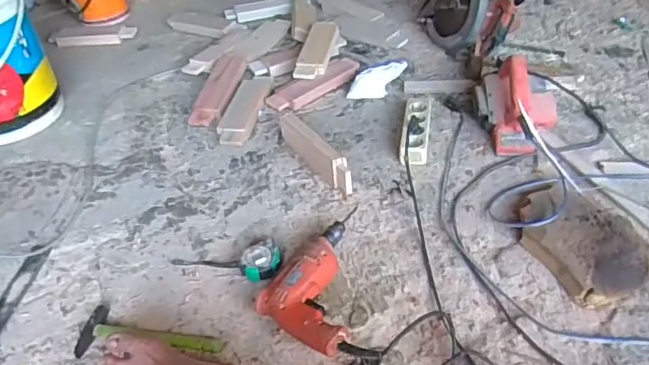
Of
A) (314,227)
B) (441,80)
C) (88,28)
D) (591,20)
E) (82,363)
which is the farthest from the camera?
(88,28)

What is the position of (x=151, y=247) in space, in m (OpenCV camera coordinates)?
(-0.329, 0.124, 1.000)

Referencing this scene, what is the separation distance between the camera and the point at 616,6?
61.53 inches

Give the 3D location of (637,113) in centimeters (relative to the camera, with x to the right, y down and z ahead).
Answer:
(68.4, -14.9, 117.8)

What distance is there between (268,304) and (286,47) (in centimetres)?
87.0

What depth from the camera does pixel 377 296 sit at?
2.891ft

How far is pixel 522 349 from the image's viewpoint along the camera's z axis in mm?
799

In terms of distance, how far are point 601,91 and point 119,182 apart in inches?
43.90

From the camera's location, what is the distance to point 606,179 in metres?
1.022

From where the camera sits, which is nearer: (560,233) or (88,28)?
(560,233)

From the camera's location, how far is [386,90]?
132.6 centimetres

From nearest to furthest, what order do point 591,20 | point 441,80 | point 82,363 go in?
point 82,363 < point 441,80 < point 591,20

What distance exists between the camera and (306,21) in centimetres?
160.3

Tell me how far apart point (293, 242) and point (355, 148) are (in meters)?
0.291

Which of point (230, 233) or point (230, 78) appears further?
point (230, 78)

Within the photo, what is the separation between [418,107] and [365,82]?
0.185 m

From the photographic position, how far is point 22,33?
4.043 ft

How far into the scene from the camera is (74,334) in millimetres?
873

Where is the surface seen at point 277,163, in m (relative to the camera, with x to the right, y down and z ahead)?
(-0.103, -0.040, 1.161)

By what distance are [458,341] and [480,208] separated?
285mm

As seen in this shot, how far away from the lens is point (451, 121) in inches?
47.99

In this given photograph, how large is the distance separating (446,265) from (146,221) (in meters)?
0.584

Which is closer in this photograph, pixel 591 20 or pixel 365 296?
pixel 365 296
